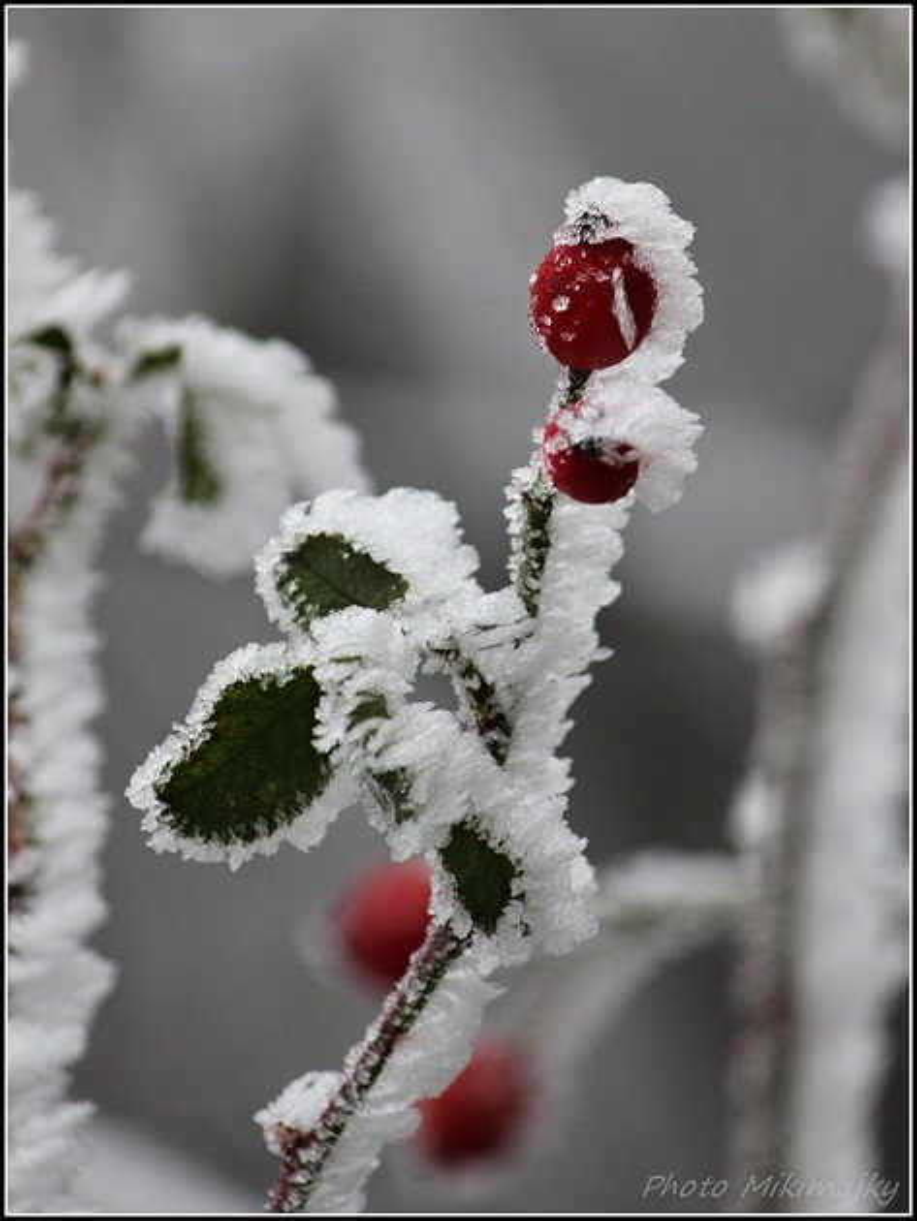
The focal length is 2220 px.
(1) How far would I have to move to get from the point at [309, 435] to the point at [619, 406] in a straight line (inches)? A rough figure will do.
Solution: About 2 inches.
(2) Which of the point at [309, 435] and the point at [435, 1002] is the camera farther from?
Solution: The point at [309, 435].
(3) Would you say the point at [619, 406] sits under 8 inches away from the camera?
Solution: Yes.
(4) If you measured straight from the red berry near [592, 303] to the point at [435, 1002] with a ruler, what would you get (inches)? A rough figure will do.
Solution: About 2 inches.
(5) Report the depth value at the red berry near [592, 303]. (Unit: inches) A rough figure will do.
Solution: About 5 inches.
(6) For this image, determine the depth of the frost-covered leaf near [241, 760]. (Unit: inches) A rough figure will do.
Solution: About 5 inches.
